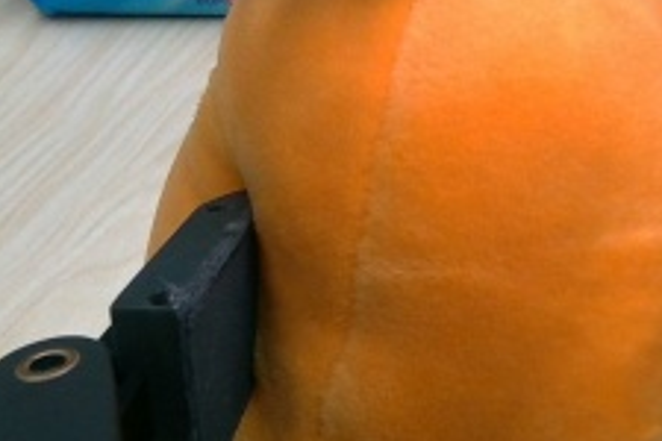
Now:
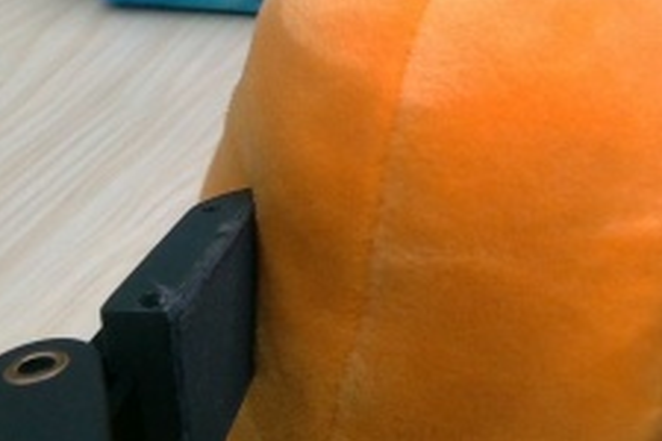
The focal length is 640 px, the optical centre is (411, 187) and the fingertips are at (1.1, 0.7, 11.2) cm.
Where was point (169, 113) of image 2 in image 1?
[108, 126]
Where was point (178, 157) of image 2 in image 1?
[117, 173]
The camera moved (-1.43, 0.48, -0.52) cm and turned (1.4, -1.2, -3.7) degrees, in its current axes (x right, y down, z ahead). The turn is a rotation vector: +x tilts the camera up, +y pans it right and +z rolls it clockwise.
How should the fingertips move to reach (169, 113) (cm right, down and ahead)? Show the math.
In image 1: (108, 126)
Lens distortion: small
Without the rotation = (108, 126) rotated by (-1.4, 1.2, 3.7) degrees = (129, 123)
Parallax in x = 129 - 169 = -40 px
Pixels from centre = 129 - 411 = -282 px
Depth = (focal length * move right - pixels from centre * move ahead) / parallax = (640 * (-1.43) - (-282) * (-0.52)) / (-40) = (-915.2 - 146.64) / (-40) = -1061.84 / (-40) = 26.5 cm
Right of the camera = (x - centre x) * depth / focal length = (169 - 411) * 26.5 / 640 = -10.0 cm
Down from the camera = (y - centre y) * depth / focal length = (113 - 187) * 26.5 / 640 = -3.1 cm
Offset = (right, down, depth) - fingertips = (-10.0, -3.1, 26.5) - (1.1, 0.7, 11.2) = (-11.1, -3.8, 15.3) cm
Is that point where the fingertips would close? no
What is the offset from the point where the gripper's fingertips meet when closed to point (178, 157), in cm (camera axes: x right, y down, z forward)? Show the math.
In image 1: (117, 173)
Lens distortion: small
Without the rotation = (117, 173) rotated by (-1.4, 1.2, 3.7) degrees = (134, 170)
Parallax in x = 134 - 178 = -44 px
Pixels from centre = 134 - 411 = -277 px
Depth = (focal length * move right - pixels from centre * move ahead) / parallax = (640 * (-1.43) - (-277) * (-0.52)) / (-44) = (-915.2 - 144.04) / (-44) = -1059.24 / (-44) = 24.1 cm
Right of the camera = (x - centre x) * depth / focal length = (178 - 411) * 24.1 / 640 = -8.8 cm
Down from the camera = (y - centre y) * depth / focal length = (157 - 187) * 24.1 / 640 = -1.1 cm
Offset = (right, down, depth) - fingertips = (-8.8, -1.1, 24.1) - (1.1, 0.7, 11.2) = (-9.9, -1.8, 12.9) cm
Is that point where the fingertips would close? no
